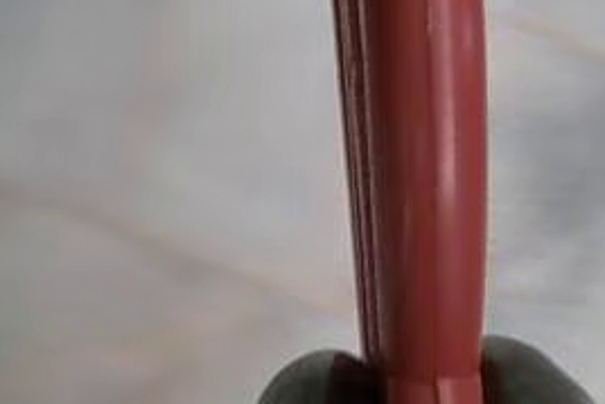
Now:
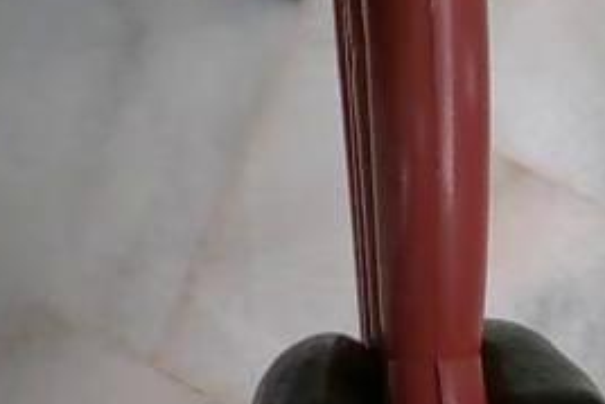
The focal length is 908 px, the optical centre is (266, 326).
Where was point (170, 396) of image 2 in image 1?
[112, 235]
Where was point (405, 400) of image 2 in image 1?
on the gripper
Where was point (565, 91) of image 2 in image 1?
out of view
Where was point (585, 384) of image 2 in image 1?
on the gripper
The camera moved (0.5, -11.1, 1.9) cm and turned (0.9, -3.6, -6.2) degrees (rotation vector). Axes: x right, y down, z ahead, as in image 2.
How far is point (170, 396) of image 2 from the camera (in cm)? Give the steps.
Same point in image 1: (112, 235)
Lens distortion: small
With the camera's turn undone = (112, 235) rotated by (-0.9, 3.6, 6.2) degrees = (180, 237)
Parallax in y = 237 − 396 = -159 px
Pixels from centre = 237 − 326 = -89 px
Depth = (focal length × move down − pixels from centre × move ahead) ÷ parallax = (908 × (-11.1) − (-89) × 1.9) ÷ (-159) = (-10078.8 − (-169.1)) ÷ (-159) = -9909.7 ÷ (-159) = 62.3 cm
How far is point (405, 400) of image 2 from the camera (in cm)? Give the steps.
Same point in image 1: it moves with the camera, so can't triangulate
Estimated depth ≈ 7.0 cm
